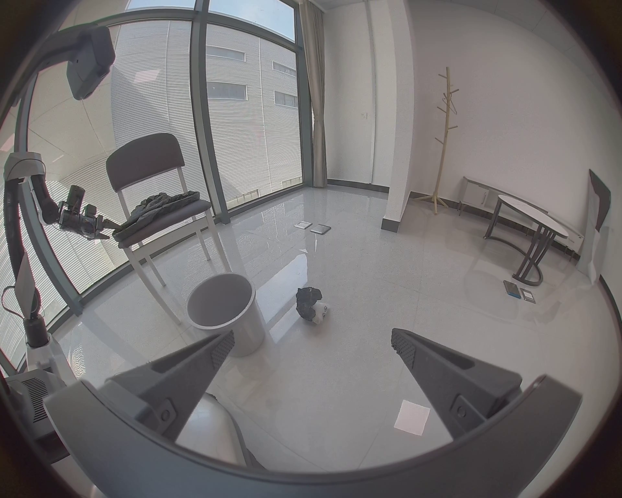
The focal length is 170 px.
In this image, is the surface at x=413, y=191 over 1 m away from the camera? Yes.
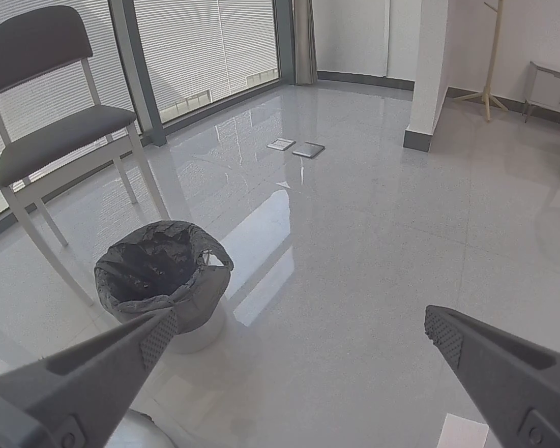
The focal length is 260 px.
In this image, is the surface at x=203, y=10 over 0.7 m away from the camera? Yes.
